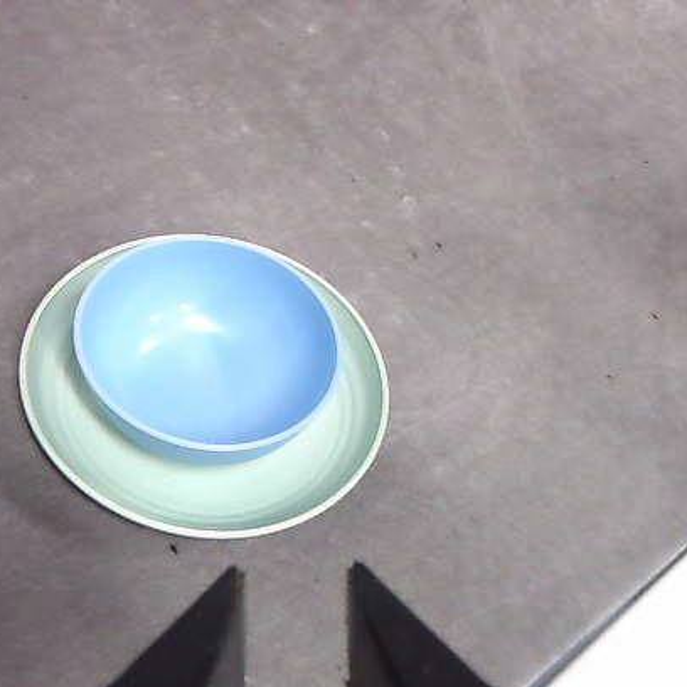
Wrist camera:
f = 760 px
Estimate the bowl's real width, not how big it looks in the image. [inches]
5.5 inches
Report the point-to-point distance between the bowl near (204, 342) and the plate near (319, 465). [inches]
4.0 inches
